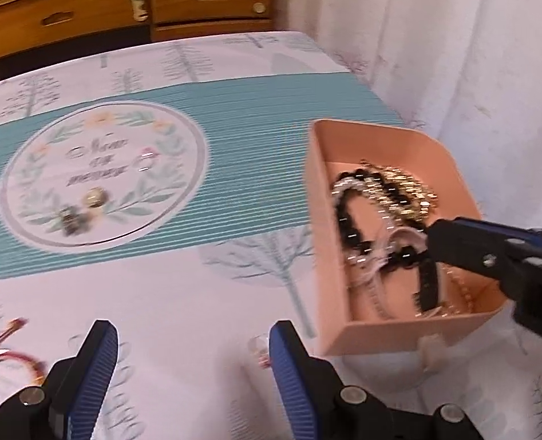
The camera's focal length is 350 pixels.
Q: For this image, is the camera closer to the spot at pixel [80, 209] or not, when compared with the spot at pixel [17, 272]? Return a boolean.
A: false
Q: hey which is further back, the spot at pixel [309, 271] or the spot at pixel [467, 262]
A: the spot at pixel [309, 271]
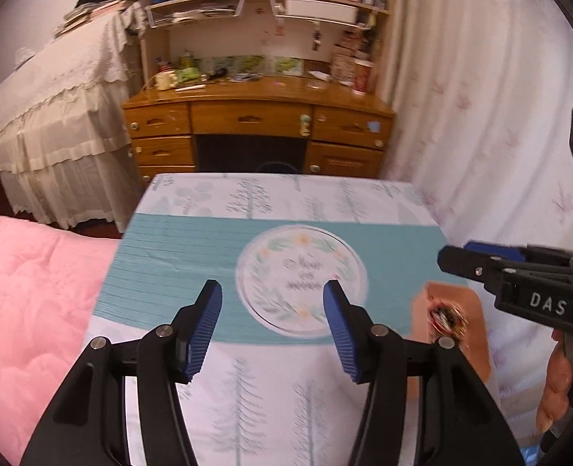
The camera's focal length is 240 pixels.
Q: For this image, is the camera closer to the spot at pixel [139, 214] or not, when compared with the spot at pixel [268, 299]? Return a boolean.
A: false
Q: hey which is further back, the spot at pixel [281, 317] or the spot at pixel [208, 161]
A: the spot at pixel [208, 161]
